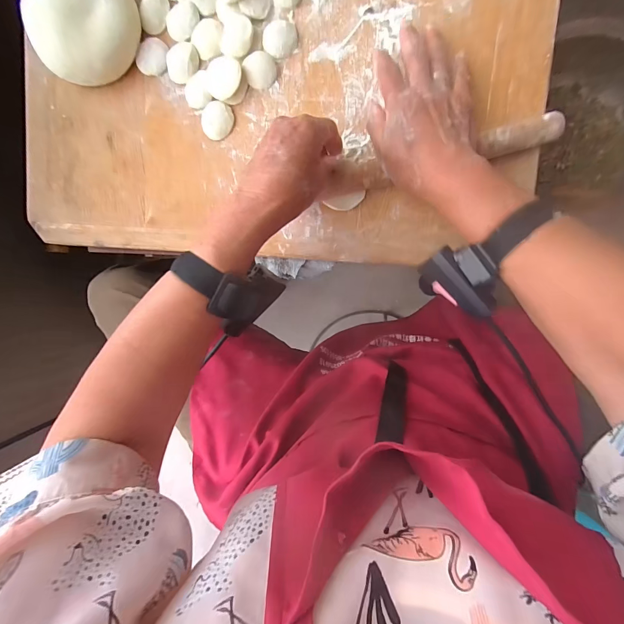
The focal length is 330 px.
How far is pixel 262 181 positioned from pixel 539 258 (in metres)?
0.213

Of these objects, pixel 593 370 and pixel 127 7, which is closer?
pixel 593 370

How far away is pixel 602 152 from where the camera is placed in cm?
55.1

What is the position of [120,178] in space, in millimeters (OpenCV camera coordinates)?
(-239, -166, 413)

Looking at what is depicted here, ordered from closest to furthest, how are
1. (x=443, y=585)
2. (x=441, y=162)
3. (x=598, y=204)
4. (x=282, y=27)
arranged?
(x=443, y=585) < (x=441, y=162) < (x=282, y=27) < (x=598, y=204)

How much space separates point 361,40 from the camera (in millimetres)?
358

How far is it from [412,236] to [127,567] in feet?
1.176

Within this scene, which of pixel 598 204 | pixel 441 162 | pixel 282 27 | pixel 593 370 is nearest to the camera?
pixel 593 370

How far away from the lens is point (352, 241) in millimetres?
376

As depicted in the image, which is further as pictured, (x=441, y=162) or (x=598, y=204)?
(x=598, y=204)

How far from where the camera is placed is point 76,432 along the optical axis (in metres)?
0.215

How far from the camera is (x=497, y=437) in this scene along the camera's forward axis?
0.331m

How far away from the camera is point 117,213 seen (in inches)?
16.33

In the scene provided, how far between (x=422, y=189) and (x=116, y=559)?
0.335 meters

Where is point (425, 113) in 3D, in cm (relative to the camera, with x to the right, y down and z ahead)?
(10.2, -17.7, 29.7)

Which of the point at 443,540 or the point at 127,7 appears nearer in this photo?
the point at 443,540

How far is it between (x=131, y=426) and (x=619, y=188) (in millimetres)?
771

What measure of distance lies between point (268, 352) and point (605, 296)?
0.354m

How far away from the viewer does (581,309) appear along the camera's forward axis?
0.213 meters

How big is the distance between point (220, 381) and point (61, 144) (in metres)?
0.358

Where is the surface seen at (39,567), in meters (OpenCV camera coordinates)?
(-0.135, 0.127, 0.165)

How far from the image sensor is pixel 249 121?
15.01 inches

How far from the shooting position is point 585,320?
0.211 m
